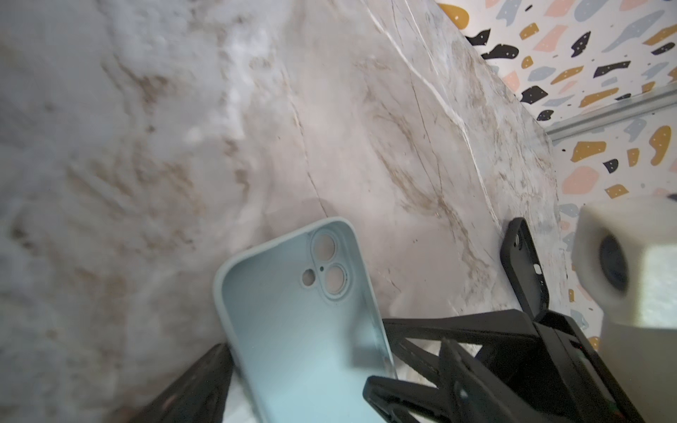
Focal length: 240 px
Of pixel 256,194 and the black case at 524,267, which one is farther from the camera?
The black case at 524,267
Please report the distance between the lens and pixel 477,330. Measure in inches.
Around 4.9 inches
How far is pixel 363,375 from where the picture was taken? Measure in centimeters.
Around 13.7 centimeters
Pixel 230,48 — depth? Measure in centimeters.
Around 11.2 centimeters
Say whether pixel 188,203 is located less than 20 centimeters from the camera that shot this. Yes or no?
Yes
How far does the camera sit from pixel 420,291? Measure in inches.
Around 7.1 inches
